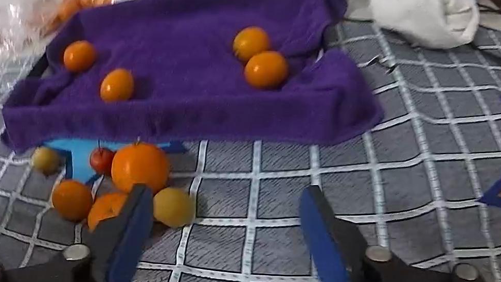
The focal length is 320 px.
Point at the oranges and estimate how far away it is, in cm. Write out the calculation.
Position in the image: (139, 166)
Endpoints: (110, 167), (171, 168)
Size in pixels = √((171 − 110)² + (168 − 167)²) = 61 px
True size ≈ 4.3 cm
Distance = focal length × true size ÷ size in pixels = 320 × 4.3 ÷ 61 = 22.6 cm
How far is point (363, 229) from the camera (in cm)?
17.6
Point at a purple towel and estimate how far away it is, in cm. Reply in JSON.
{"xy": [188, 69], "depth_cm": 31.7}
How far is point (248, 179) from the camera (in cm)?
22.3
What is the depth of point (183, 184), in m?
0.226
